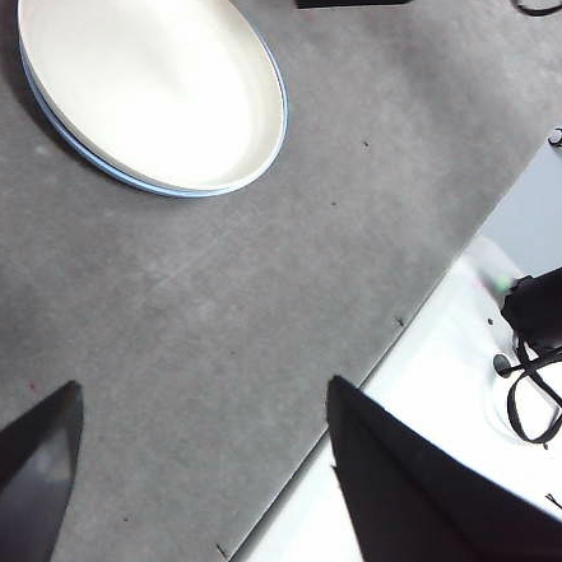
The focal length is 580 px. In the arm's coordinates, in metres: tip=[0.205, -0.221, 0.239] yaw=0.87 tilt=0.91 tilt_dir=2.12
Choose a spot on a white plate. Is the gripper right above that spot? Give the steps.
White plate: pixel (148, 64)
Spot straight below the gripper: (50, 498)
Error right in the image ~ 0.031 m
Error up in the image ~ 0.300 m
Image right, in the arm's axes = (cos(yaw), sin(yaw)) = (cos(0.87), sin(0.87)) = (0.645, 0.764)
Image up, in the arm's axes = (-sin(yaw), cos(yaw)) = (-0.764, 0.645)
Move = error right * image right + error up * image up = 0.031 * (0.645, 0.764) + 0.300 * (-0.764, 0.645) = (-0.209, 0.217) m
Goal = tip + move = (0.205, -0.221) + (-0.209, 0.217) = (-0.004, -0.004) m
Length of the move = sqrt((-0.209)**2 + 0.217**2) = 0.301 m
Lined up (within 0.02 m)? 0.301 >= 0.02, so no
